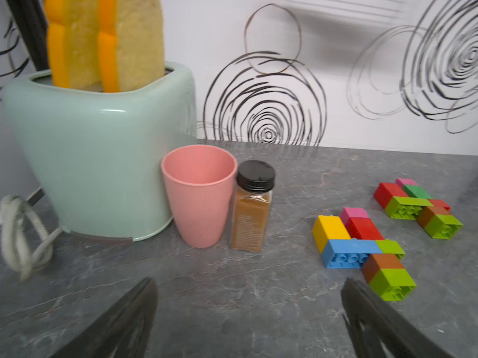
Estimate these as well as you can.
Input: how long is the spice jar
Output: About 0.109 m
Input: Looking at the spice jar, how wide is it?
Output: About 0.041 m
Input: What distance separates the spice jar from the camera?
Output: About 0.215 m
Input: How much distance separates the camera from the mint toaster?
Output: About 0.173 m
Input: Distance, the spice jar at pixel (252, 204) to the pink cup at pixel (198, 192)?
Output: About 0.058 m
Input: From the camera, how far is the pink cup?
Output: About 0.192 m
